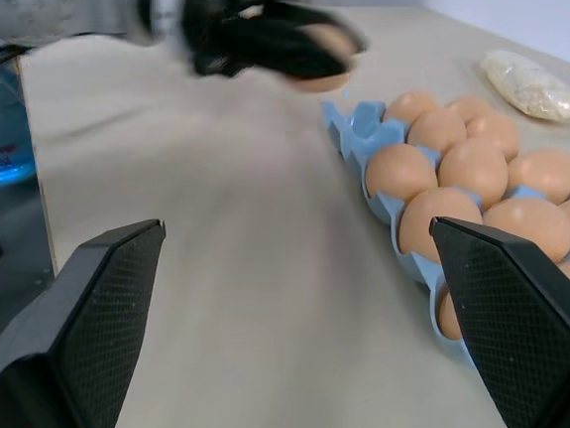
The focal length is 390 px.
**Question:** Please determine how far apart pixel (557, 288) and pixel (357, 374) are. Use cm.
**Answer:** That's roughly 13.2 cm.

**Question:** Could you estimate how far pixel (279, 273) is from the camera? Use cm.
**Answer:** Roughly 22.7 cm from the viewpoint.

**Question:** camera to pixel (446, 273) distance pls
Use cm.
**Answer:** It's roughly 10.0 cm from the lens.

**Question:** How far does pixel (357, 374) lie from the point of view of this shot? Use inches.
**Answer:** About 7.2 in.

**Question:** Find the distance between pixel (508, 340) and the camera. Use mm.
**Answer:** The depth is 72 mm.

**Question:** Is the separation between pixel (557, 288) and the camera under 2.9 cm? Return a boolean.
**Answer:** false

